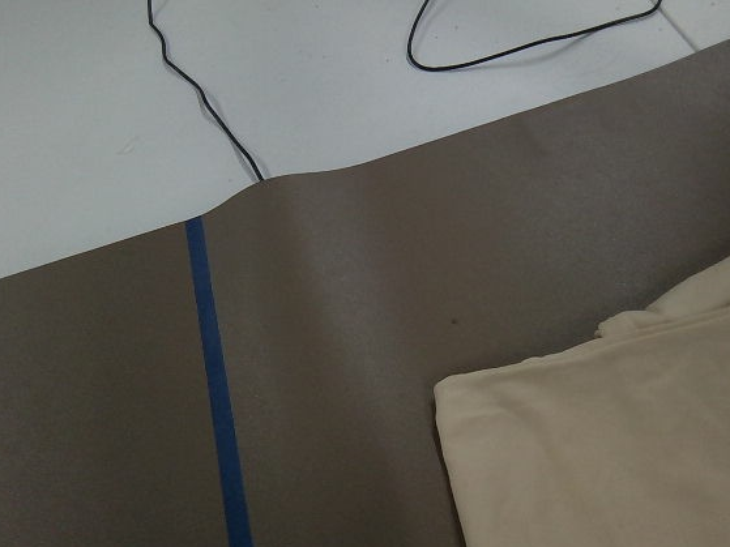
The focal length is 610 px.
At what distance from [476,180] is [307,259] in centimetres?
10.3

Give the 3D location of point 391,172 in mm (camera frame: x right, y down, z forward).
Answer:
(15, -58, 353)

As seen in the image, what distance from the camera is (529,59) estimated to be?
0.531 m

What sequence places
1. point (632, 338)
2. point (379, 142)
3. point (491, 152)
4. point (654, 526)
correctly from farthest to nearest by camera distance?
1. point (379, 142)
2. point (491, 152)
3. point (632, 338)
4. point (654, 526)

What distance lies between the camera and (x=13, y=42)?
675mm

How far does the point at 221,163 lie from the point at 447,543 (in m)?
0.381

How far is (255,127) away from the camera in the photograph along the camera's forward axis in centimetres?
54.3

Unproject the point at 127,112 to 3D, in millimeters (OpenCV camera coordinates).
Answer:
(-223, -151, 582)

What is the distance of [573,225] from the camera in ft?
1.030

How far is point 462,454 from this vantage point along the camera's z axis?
261 mm

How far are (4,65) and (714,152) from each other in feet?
2.217

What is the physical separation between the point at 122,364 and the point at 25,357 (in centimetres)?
5.8

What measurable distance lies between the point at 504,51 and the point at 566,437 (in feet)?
1.285

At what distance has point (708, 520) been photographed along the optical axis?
0.763 ft

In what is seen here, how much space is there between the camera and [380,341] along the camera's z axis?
299 mm

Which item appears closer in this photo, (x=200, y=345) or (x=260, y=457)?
(x=260, y=457)

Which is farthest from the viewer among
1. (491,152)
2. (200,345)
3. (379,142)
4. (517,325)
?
(379,142)

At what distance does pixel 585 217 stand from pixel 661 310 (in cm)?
6.4

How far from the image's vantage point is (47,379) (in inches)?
12.63

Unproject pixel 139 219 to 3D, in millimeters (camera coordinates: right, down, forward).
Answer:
(-186, -44, 508)

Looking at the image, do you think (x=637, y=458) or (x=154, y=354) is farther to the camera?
(x=154, y=354)

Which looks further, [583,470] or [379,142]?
[379,142]

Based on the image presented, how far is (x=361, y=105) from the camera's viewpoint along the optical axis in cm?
53.5
